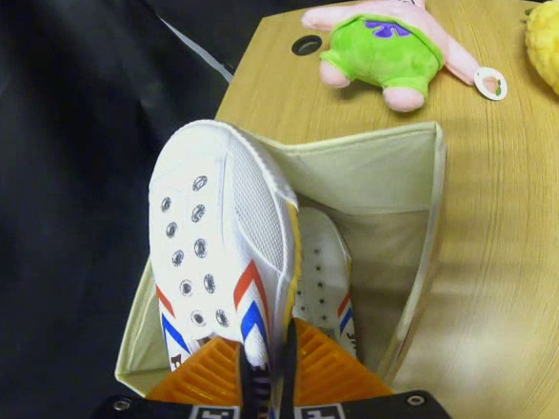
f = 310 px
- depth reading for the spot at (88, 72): 57.4 cm
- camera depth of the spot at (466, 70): 31.4 cm
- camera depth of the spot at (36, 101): 49.5 cm
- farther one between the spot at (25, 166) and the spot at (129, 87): the spot at (129, 87)
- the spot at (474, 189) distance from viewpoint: 31.0 cm
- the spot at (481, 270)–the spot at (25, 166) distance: 82.5 cm
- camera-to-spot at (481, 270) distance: 27.8 cm
